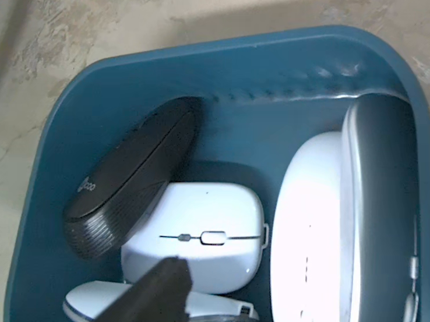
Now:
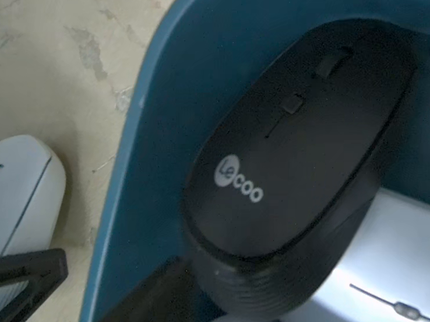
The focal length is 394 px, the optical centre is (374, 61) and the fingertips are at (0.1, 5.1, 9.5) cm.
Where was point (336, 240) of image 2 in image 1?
[134, 201]
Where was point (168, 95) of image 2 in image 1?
[54, 159]
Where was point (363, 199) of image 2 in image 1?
[153, 181]
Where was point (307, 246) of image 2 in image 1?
[114, 203]
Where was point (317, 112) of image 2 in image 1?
[129, 143]
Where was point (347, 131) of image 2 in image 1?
[138, 148]
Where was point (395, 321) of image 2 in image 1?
[179, 245]
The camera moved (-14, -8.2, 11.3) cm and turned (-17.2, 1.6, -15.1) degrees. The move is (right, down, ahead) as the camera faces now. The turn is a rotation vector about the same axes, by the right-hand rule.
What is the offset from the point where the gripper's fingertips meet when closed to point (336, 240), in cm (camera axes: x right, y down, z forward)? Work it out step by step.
Match in image 1: (134, 201)
Lens distortion: small
With the camera's turn undone = (134, 201) rotated by (17.2, -1.6, 15.1) degrees = (115, 14)
Shift in y = 14 - 240 = -226 px
Pixels from centre = 14 - 61 = -47 px
Depth = (focal length × move down - pixels from centre × move ahead) / shift = (394 × (-8.2) - (-47) × 11.3) / (-226) = (-3230.8 - (-531.1)) / (-226) = -2699.7 / (-226) = 11.9 cm
Right of the camera ≈ -1.1 cm
Down from the camera ≈ 5.1 cm
From the fingertips = (right, down, depth) - fingertips = (-1.1, 5.1, 11.9) - (0.1, 5.1, 9.5) = (-1.2, 0.0, 2.4) cm
Would closing now pinch that exact spot? no
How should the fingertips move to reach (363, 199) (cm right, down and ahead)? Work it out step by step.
Match in image 1: (153, 181)
Lens distortion: small
With the camera's turn undone = (153, 181) rotated by (17.2, -1.6, 15.1) degrees = (135, 0)
Shift in x = 135 - 363 = -228 px
Pixels from centre = 135 - 374 = -239 px
Depth = (focal length × move right - pixels from centre × move ahead) / shift = (394 × (-14) - (-239) × 11.3) / (-228) = (-5516 - (-2700.7)) / (-228) = -2815.3 / (-228) = 12.3 cm
Right of the camera ≈ -0.4 cm
Down from the camera ≈ 4.1 cm
From the fingertips = (right, down, depth) - fingertips = (-0.4, 4.1, 12.3) - (0.1, 5.1, 9.5) = (-0.5, -1.0, 2.8) cm
Would closing now pinch that exact spot? no
